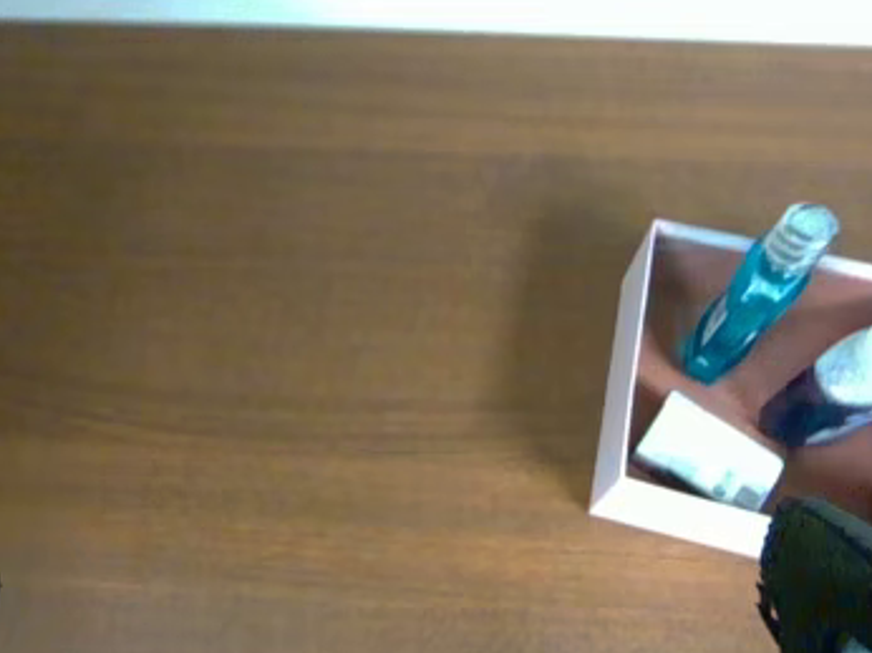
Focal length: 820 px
1. Is the blue bottle at (762, 293)'s width under 2 centimeters? Reply YES or NO.
NO
2. What depth would a depth sensor at the camera report for the blue bottle at (762, 293) in cm?
about 50.4 centimeters
